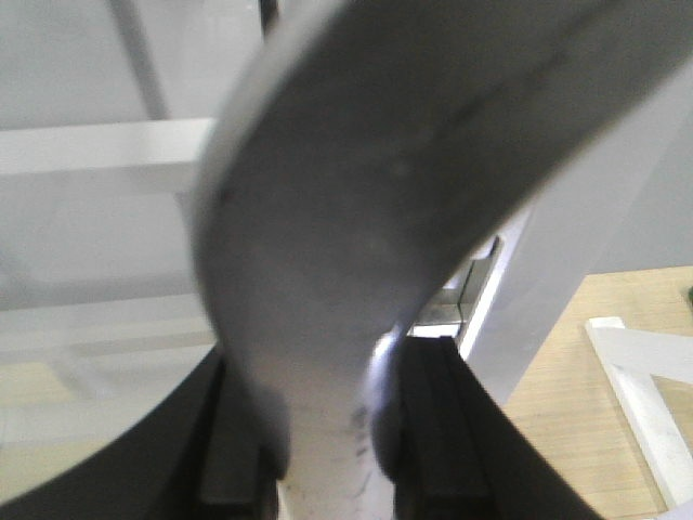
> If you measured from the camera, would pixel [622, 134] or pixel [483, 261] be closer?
pixel [622, 134]
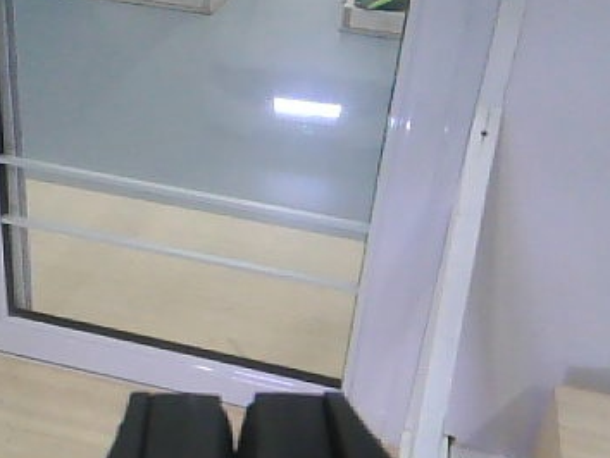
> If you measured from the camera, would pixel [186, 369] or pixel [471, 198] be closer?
pixel [471, 198]
